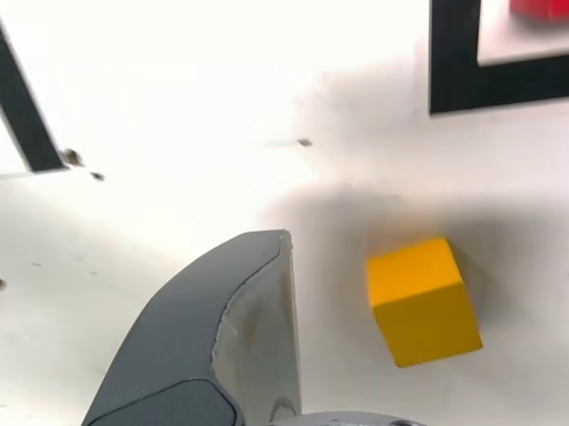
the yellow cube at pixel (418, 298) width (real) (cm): 4
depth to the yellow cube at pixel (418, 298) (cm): 19
